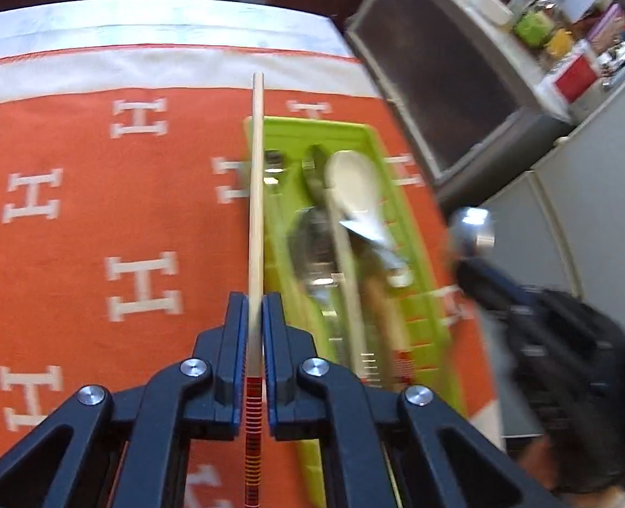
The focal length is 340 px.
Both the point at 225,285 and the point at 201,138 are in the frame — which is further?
the point at 201,138

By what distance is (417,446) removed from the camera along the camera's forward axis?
55 mm

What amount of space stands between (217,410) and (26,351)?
181mm

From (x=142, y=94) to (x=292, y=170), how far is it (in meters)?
0.16

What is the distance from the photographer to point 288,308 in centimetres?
19.9

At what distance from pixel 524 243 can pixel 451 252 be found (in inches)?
21.05

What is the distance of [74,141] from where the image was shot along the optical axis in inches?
8.23

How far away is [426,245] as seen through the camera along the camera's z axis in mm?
324

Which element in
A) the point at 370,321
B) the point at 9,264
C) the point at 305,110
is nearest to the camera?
the point at 9,264

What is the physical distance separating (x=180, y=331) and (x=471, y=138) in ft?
2.26

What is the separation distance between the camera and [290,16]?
406 millimetres

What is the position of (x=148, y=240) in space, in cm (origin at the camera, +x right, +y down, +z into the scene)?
(-11.3, -0.7, 21.3)

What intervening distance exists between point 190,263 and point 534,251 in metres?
0.64

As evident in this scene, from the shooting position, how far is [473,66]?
58.1cm

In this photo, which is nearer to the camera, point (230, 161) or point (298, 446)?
point (298, 446)

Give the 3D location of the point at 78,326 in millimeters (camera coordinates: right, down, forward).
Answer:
(-146, 52, 173)

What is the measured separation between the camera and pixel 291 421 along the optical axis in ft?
0.22

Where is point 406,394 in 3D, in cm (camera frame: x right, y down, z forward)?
(2.2, 3.1, 6.8)

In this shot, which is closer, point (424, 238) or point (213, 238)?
point (213, 238)

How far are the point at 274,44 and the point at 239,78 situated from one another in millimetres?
101

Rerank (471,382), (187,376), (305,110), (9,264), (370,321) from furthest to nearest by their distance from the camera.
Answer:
(305,110) > (471,382) > (370,321) > (9,264) > (187,376)

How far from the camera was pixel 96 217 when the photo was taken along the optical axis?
20.1cm

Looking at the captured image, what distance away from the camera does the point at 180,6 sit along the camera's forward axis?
32.4cm
